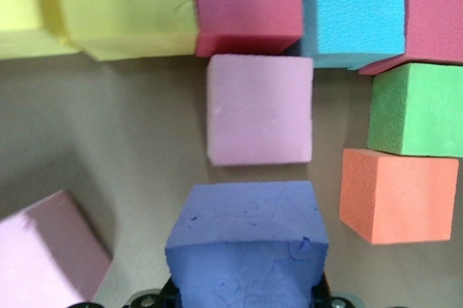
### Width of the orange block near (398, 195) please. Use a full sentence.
To fit around the orange block near (398, 195), the fingers should spread 3.2in.

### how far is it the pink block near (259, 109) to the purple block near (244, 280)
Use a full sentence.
The Euclidean distance from the pink block near (259, 109) to the purple block near (244, 280) measures 3.9in.

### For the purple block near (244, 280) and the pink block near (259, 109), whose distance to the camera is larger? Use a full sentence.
Out of the purple block near (244, 280) and the pink block near (259, 109), the one further from the camera is the pink block.

